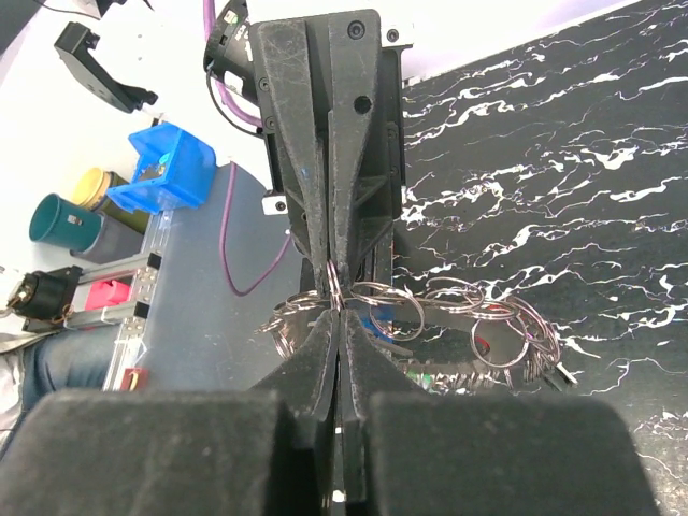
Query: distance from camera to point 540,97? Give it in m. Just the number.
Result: 0.578
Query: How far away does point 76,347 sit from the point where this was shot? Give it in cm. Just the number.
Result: 92.9
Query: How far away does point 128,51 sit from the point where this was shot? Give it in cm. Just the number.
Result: 35.6
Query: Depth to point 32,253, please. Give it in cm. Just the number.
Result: 209.5
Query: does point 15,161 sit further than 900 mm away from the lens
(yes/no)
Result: Yes
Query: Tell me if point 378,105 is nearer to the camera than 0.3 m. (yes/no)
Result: Yes
